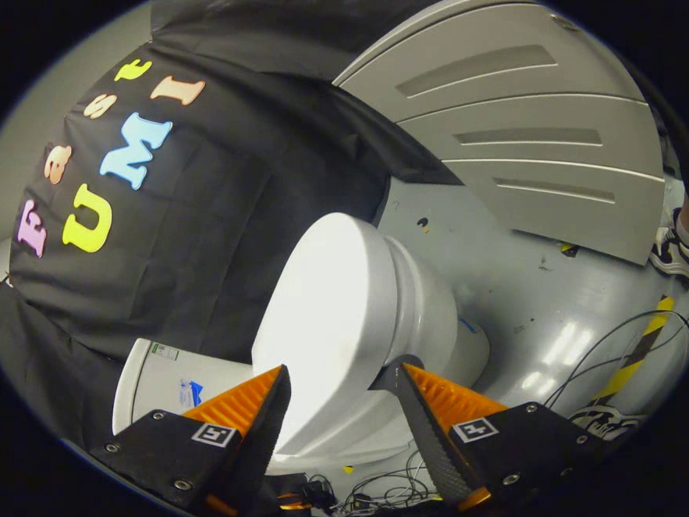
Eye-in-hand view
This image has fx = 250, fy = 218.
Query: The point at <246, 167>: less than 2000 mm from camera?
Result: yes
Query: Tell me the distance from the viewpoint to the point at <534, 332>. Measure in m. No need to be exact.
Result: 0.48 m
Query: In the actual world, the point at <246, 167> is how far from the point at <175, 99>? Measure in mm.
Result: 621 mm
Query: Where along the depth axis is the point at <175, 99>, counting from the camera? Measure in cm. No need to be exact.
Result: 75 cm
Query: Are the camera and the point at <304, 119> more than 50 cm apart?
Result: yes
